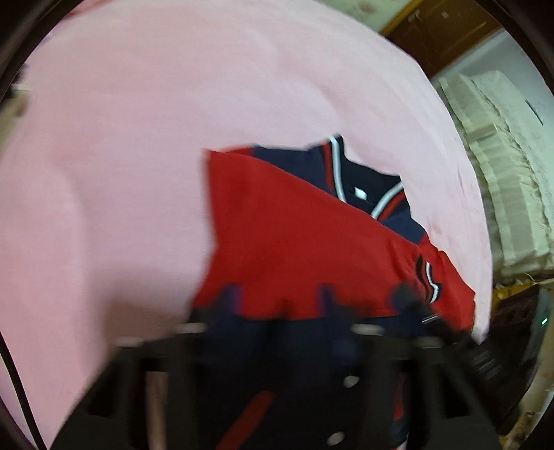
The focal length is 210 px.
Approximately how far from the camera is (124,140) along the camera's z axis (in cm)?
15.1

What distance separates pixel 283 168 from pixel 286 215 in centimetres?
4.9

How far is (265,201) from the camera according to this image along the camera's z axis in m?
0.183

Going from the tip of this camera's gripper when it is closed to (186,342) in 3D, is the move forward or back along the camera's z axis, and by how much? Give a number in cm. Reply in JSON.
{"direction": "back", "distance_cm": 6.5}

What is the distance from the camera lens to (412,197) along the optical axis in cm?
28.4

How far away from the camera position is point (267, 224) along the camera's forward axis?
18.0cm

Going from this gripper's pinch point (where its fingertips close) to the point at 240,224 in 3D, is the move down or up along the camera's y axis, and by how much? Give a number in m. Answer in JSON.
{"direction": "up", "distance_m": 0.043}

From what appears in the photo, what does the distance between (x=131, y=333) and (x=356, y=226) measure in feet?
0.766

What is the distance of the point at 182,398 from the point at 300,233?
160 millimetres

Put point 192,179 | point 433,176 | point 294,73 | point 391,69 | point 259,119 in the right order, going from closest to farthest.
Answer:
point 192,179
point 259,119
point 294,73
point 433,176
point 391,69

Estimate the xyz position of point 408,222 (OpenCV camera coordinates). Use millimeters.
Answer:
(188, -17, 259)

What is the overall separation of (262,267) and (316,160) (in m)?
0.128

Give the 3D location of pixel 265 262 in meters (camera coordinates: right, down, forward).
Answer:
(-0.009, 0.023, 0.173)

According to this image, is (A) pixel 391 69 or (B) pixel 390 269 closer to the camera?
(B) pixel 390 269

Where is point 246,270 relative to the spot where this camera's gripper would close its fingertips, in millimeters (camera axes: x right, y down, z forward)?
(-23, -5, 38)

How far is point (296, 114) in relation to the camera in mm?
232

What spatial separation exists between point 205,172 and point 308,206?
0.100 meters

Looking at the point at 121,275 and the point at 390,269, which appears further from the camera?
the point at 390,269

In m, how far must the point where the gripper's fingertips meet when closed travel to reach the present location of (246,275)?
0.043

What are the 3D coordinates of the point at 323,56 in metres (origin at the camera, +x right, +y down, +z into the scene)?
(0.097, -0.358, 0.310)

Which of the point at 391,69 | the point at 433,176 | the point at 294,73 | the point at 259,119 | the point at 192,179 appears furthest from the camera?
the point at 391,69

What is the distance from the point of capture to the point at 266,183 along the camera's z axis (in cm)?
18.7

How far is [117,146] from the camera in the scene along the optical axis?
148mm

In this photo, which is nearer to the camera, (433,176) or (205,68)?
(205,68)

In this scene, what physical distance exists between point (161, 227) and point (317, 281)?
14.0 centimetres

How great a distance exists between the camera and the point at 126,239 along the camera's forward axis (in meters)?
0.141

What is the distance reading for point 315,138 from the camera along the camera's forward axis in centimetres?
23.2
